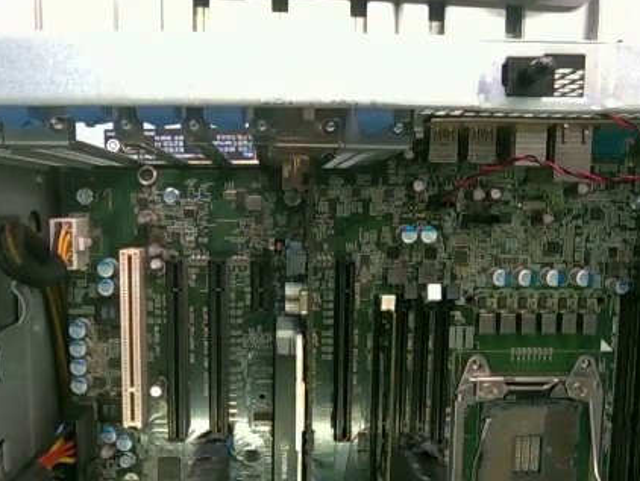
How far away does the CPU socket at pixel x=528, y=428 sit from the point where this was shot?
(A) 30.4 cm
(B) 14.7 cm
A
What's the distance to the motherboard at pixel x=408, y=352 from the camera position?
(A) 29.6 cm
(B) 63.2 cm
A
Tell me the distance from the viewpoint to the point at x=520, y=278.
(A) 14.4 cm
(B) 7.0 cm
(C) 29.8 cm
C
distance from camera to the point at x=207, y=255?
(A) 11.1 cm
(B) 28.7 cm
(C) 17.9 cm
B
